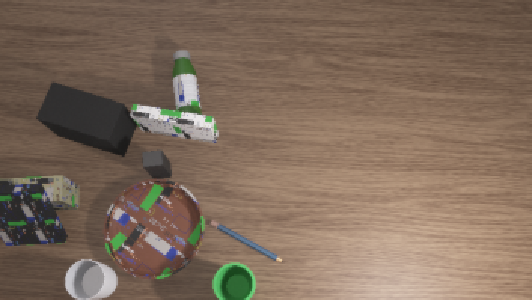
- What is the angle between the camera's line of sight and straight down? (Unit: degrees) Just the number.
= 17
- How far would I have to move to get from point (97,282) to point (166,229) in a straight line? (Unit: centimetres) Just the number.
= 14.1
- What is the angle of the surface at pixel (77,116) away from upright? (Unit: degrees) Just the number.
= 90
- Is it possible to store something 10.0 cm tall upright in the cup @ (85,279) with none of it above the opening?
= no
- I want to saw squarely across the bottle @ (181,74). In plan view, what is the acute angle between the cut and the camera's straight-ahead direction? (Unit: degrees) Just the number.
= 81
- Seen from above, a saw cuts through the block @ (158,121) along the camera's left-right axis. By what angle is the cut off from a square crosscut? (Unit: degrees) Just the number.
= 78
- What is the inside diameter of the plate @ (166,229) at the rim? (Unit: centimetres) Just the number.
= 16.0
